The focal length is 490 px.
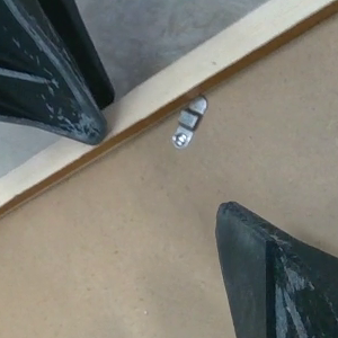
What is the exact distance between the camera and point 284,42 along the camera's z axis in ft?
0.61

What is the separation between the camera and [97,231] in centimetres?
22.0

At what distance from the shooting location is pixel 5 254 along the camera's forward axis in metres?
0.24

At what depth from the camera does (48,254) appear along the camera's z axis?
0.23 m

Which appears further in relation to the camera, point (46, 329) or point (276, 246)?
point (46, 329)

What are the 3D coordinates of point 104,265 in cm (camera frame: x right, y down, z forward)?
(-2.9, 4.2, 21.5)

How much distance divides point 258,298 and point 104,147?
12.0 cm

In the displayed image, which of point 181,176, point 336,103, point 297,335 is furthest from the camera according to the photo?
point 181,176

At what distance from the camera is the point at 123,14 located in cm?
24.6

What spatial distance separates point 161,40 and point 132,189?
7.3cm

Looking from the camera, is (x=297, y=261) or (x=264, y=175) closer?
(x=297, y=261)

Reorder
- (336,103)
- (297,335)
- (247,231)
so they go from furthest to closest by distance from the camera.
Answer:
(336,103) > (247,231) > (297,335)

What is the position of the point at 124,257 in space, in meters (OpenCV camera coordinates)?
(-0.020, 0.038, 0.211)

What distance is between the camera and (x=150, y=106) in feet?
0.67

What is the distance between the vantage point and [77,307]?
217 mm

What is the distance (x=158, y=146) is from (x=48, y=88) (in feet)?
0.17

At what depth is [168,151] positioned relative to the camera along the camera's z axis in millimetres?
205

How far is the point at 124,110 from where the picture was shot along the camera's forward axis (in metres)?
0.21

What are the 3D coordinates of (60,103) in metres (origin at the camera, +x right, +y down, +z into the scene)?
(-0.044, -0.027, 0.194)

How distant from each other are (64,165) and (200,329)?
93mm

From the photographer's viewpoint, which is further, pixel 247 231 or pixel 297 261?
pixel 247 231

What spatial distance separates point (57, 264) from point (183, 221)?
0.07 meters
